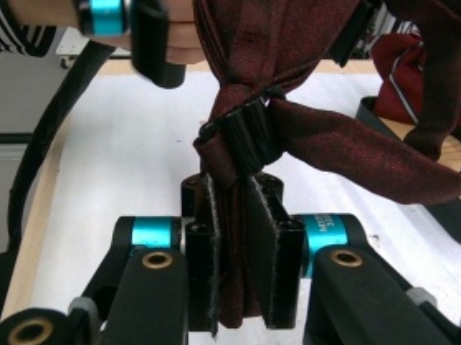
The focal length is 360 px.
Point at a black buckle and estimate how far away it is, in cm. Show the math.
Position in the image: (247, 127)
Edge pixels: (238, 109), (268, 165)
Span in pixels = √((268 - 238)² + (165 - 109)²) = 64 px
Actual span ≈ 1.7 cm
Distance from the camera = focal length × actual span / span in pixels = 360 × 1.7 / 64 = 9.6 cm
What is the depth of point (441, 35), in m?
0.097
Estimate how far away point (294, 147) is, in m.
0.093
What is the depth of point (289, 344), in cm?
21.9
